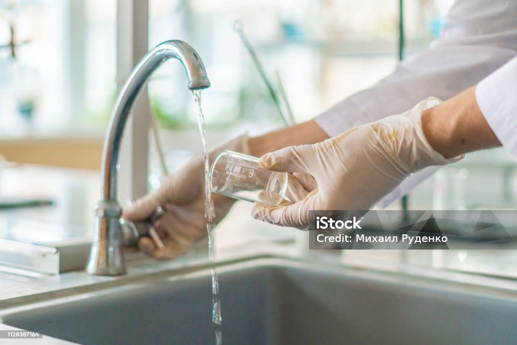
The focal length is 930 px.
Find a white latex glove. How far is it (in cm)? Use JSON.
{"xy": [352, 166], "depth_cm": 76.0}
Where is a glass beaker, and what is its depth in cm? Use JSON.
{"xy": [246, 179], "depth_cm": 81.3}
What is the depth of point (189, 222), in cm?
102.1
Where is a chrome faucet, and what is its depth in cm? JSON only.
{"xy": [123, 104], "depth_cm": 90.9}
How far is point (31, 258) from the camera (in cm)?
95.0
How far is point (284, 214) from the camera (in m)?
0.792
